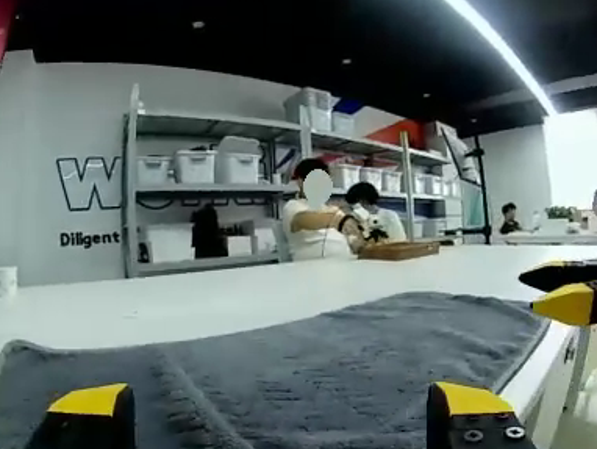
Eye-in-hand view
From the camera, how far is the point at (78, 61)? Round it.
Answer:
I'd say 7 feet.
Estimate depth: the point at (257, 91). Round it.
Answer:
The point at (257, 91) sits about 11 feet away.
Tell me whether the point at (274, 376) is closer to the camera than the point at (125, 133). Write 1 for yes and 0 for no.
Answer:
1
How far are the point at (11, 334) and the point at (180, 163) from each other? Round it.
Answer:
I'd say 7 feet.
Would you say the point at (180, 163) is behind the point at (11, 334), depth-wise, from the camera's view? Write 1 for yes and 0 for no.
Answer:
1
How far is the point at (257, 91) from the point at (78, 61)? Round it.
Answer:
Looks like 6 feet.
